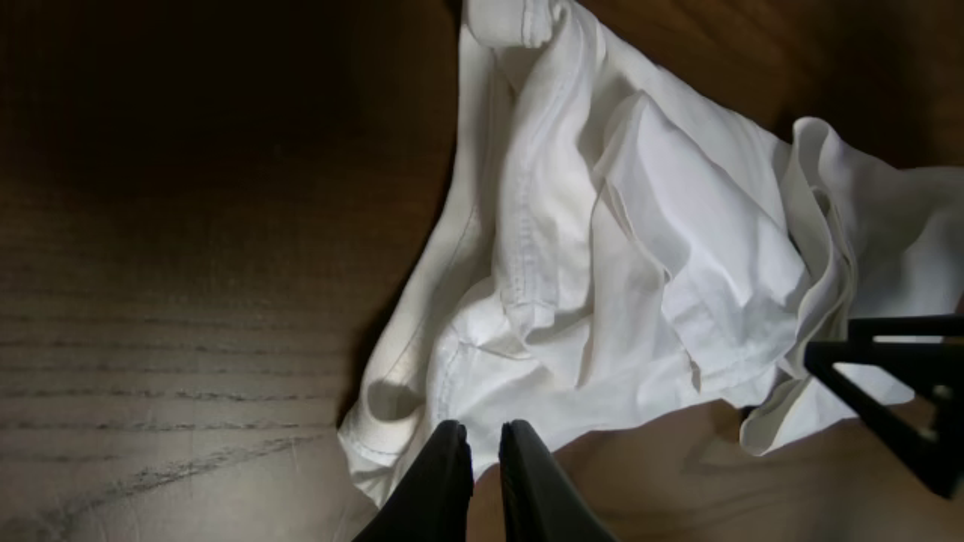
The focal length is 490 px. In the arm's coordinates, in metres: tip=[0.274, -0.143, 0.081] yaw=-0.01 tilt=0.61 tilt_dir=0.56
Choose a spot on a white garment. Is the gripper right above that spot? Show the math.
White garment: pixel (660, 246)
Going straight down, the gripper lands at: (351, 333)
Offset right in the image ~ 0.116 m
Offset up in the image ~ 0.030 m
Image right, in the arm's axes = (cos(yaw), sin(yaw)) = (cos(-0.01), sin(-0.01)) = (1.000, -0.010)
Image up, in the arm's axes = (-sin(yaw), cos(yaw)) = (0.010, 1.000)
Move = offset right * image right + offset up * image up = 0.116 * (1.000, -0.010) + 0.030 * (0.010, 1.000) = (0.116, 0.029) m
Target = tip + move = (0.274, -0.143) + (0.116, 0.029) = (0.390, -0.114) m
Length of the move = sqrt(0.116**2 + 0.029**2) = 0.120 m
Lined up (within 0.02 m)? 0.120 >= 0.02, so no
